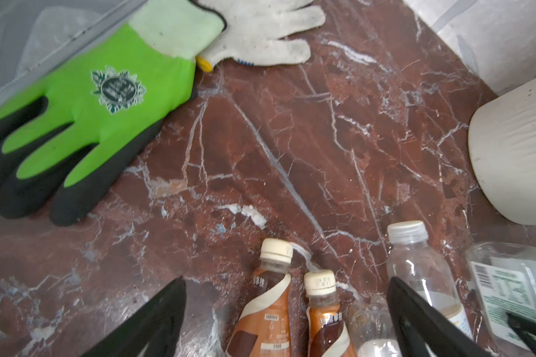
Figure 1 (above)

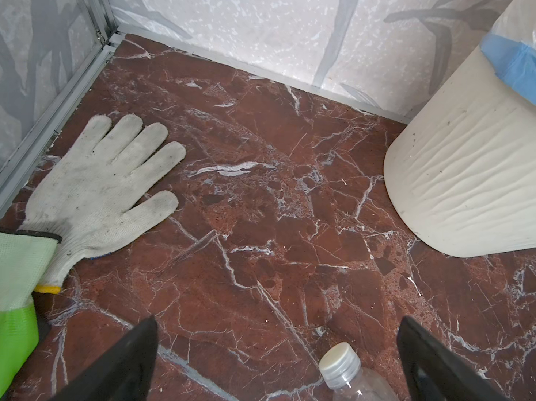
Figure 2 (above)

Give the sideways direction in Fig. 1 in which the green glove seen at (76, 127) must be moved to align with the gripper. right
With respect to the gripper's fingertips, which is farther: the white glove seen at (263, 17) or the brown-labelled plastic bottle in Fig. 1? white glove
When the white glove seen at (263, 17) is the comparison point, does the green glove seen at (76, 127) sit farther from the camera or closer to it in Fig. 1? closer
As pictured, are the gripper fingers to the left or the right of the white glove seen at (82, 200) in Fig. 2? right
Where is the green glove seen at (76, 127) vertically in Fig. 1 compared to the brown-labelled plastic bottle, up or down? up
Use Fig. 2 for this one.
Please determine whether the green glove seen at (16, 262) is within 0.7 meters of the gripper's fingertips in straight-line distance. yes
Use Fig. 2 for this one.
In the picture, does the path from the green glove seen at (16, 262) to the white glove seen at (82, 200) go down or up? up
